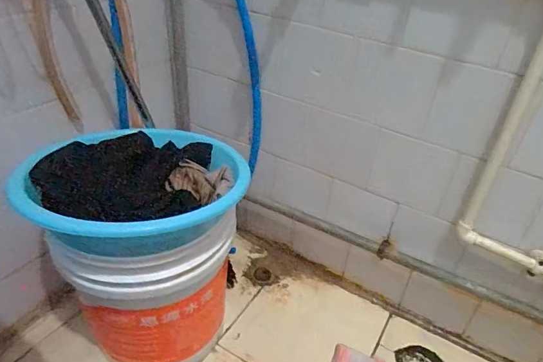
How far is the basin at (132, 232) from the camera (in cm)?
62.3
